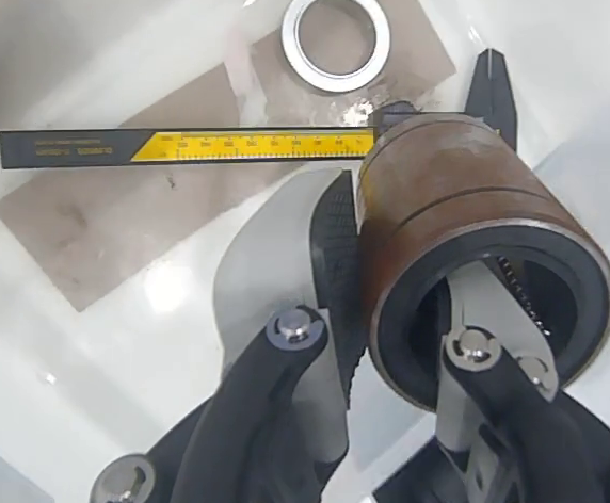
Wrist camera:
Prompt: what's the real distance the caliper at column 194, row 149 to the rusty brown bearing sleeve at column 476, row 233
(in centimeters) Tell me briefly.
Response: I'd say 16.2 cm.

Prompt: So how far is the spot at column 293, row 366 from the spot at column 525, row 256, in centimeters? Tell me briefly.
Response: ~5.4 cm

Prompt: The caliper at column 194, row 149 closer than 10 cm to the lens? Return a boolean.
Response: false

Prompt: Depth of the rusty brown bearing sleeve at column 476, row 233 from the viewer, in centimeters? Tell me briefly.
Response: The depth is 10.1 cm.

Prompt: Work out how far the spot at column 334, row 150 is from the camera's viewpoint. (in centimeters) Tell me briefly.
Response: It's about 24.0 cm away.

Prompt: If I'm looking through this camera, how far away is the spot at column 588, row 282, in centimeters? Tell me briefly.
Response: 10.4 cm from the camera.

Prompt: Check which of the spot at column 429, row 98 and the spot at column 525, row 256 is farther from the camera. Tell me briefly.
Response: That's the spot at column 429, row 98.

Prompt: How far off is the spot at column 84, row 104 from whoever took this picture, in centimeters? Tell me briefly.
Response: Roughly 23.4 cm from the viewpoint.

